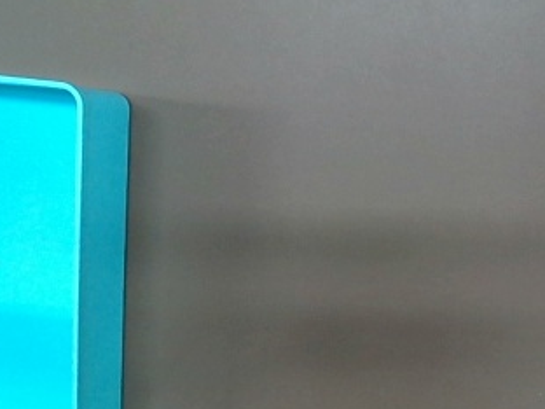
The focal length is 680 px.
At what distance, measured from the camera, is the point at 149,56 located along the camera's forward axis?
1.845 feet

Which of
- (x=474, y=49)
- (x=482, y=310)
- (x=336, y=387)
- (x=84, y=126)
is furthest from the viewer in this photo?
(x=336, y=387)

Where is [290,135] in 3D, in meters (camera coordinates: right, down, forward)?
(0.016, -0.055, 0.550)

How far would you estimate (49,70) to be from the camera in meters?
0.581

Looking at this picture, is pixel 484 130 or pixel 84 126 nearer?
pixel 84 126

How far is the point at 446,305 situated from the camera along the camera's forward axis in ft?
1.802

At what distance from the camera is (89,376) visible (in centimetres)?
53.7

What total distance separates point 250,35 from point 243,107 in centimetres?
5.7

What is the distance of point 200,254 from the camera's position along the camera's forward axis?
1.914 feet

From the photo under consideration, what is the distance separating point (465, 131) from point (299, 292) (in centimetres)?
19.1

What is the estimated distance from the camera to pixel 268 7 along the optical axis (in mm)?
536

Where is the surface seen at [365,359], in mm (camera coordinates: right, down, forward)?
(80, 131, 571)

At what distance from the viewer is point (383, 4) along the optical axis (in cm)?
51.7

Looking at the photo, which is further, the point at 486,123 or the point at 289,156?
the point at 289,156

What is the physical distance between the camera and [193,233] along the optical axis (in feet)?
1.908

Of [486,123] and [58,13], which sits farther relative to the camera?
[58,13]

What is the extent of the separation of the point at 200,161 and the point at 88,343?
0.534 ft

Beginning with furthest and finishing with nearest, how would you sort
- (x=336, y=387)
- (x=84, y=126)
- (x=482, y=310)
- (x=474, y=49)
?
(x=336, y=387) → (x=482, y=310) → (x=474, y=49) → (x=84, y=126)

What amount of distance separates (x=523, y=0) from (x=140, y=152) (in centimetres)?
32.9

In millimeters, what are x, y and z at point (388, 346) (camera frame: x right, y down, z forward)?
(99, 120, 565)

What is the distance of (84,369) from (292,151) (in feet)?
0.739

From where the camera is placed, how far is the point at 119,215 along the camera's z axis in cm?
57.1

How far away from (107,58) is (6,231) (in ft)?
0.567
